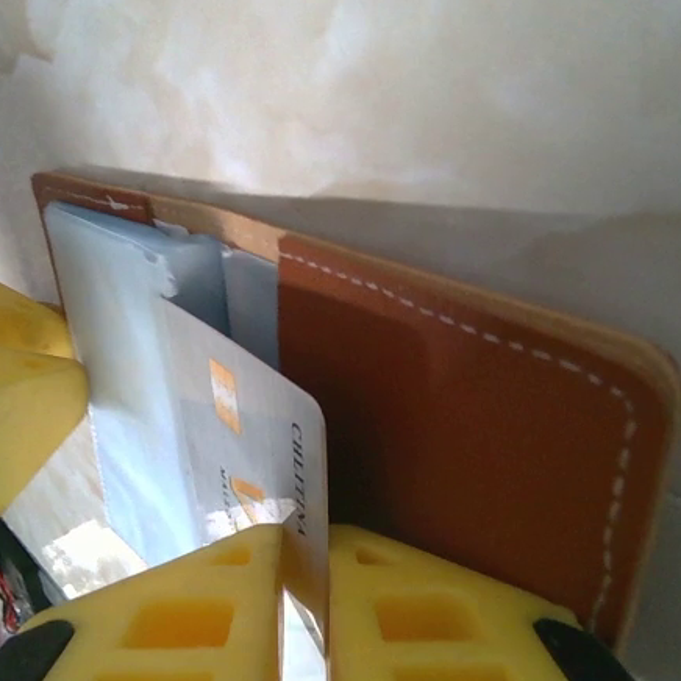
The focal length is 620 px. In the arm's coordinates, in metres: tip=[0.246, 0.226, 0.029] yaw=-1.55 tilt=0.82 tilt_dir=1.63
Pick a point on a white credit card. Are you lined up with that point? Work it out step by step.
White credit card: pixel (256, 452)
Where the gripper would land, going straight down: (353, 519)
Error right in the picture ~ -0.014 m
Error up in the picture ~ 0.011 m
Picture right, in the arm's axes = (cos(yaw), sin(yaw)) = (cos(-1.55), sin(-1.55)) = (0.021, -1.000)
Picture up, in the arm's axes = (-sin(yaw), cos(yaw)) = (1.000, 0.021)
Move = error right * picture right + error up * picture up = -0.014 * (0.021, -1.000) + 0.011 * (1.000, 0.021) = (0.011, 0.014) m
New position = tip + move = (0.246, 0.226) + (0.011, 0.014) = (0.257, 0.240) m
Distance to move = sqrt(0.011**2 + 0.014**2) = 0.018 m
Lined up (within 0.02 m)? 0.018 < 0.02, so yes
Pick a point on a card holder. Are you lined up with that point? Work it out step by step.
Card holder: pixel (502, 428)
Where the gripper would land, going straight down: (353, 519)
Error right in the picture ~ 0.021 m
Error up in the picture ~ 0.030 m
Picture right, in the arm's axes = (cos(yaw), sin(yaw)) = (cos(-1.55), sin(-1.55)) = (0.021, -1.000)
Picture up, in the arm's axes = (-sin(yaw), cos(yaw)) = (1.000, 0.021)
Move = error right * picture right + error up * picture up = 0.021 * (0.021, -1.000) + 0.030 * (1.000, 0.021) = (0.030, -0.020) m
New position = tip + move = (0.246, 0.226) + (0.030, -0.020) = (0.276, 0.206) m
Distance to move = sqrt(0.030**2 + (-0.020)**2) = 0.036 m
Lined up (within 0.02 m)? 0.036 >= 0.02, so no
